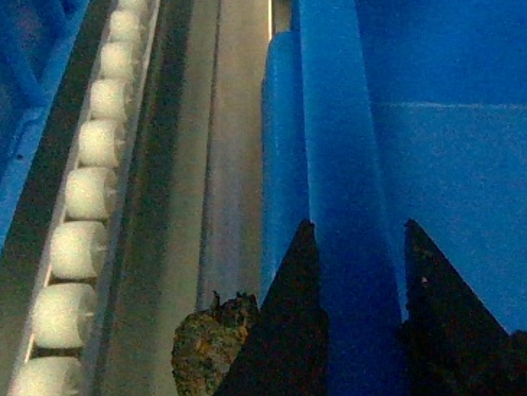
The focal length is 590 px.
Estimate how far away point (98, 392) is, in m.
0.276
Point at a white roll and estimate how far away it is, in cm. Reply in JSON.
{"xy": [44, 393], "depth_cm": 25.9}
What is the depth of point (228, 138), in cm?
32.6
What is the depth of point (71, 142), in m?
0.357
